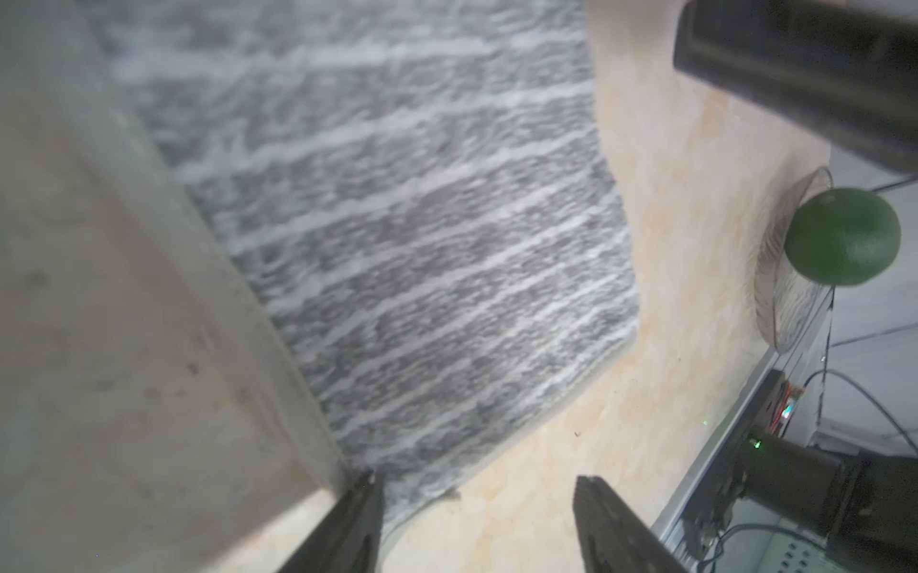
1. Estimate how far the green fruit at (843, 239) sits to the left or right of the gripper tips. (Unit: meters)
Right by 0.286 m
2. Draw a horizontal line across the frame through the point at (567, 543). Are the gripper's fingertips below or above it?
Above
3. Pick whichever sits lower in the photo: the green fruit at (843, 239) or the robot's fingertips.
The robot's fingertips
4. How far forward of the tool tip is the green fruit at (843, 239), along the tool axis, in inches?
Around 6.7 in
